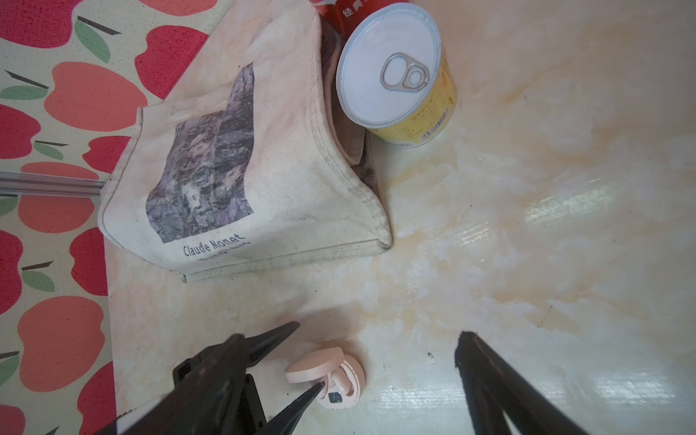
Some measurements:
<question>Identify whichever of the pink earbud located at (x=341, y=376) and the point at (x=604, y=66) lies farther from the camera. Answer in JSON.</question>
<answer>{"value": "pink earbud located at (x=341, y=376)"}</answer>
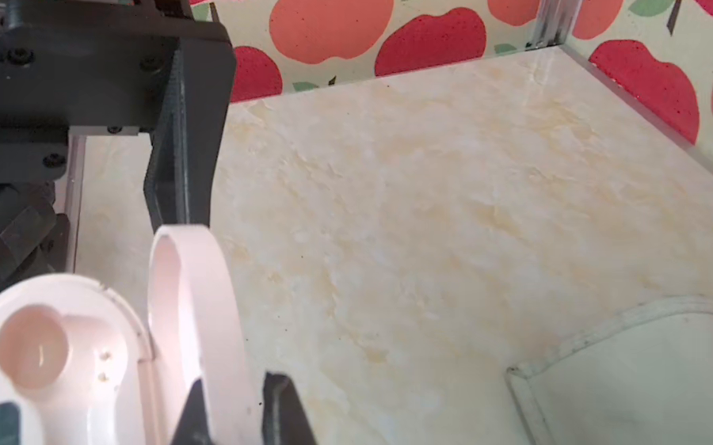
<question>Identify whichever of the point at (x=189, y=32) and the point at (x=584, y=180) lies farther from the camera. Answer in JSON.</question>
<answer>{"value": "point at (x=584, y=180)"}</answer>
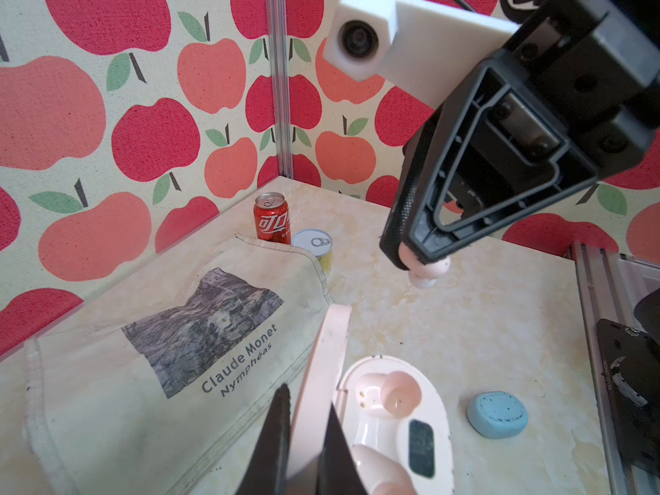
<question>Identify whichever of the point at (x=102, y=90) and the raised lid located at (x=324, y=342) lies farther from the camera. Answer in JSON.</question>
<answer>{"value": "point at (x=102, y=90)"}</answer>
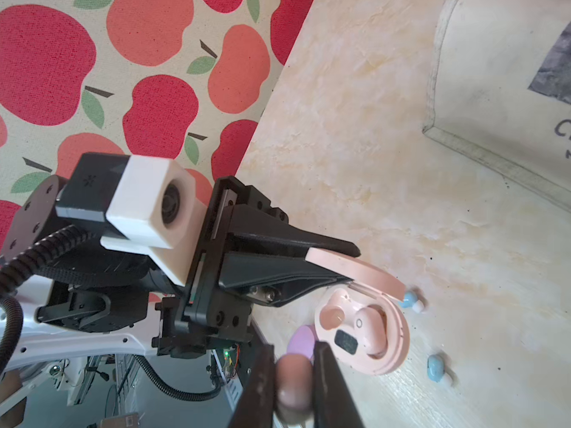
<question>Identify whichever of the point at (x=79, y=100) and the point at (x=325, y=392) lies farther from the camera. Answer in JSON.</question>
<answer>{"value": "point at (x=79, y=100)"}</answer>
